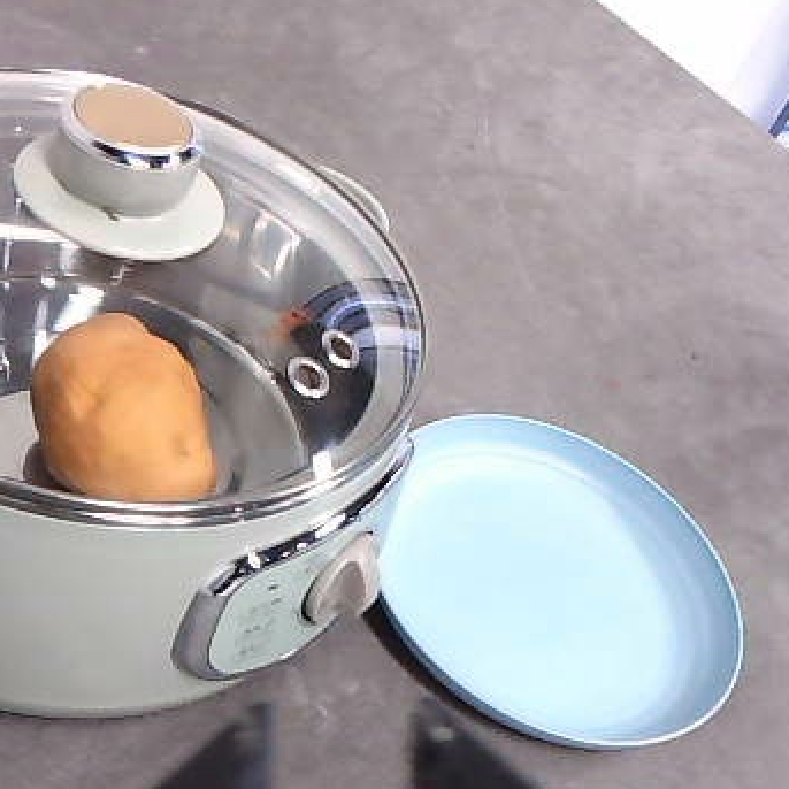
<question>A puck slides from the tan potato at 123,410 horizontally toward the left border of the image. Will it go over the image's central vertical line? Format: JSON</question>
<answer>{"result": "no"}</answer>
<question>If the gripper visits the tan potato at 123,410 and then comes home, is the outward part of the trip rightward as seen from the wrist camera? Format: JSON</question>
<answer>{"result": "no"}</answer>
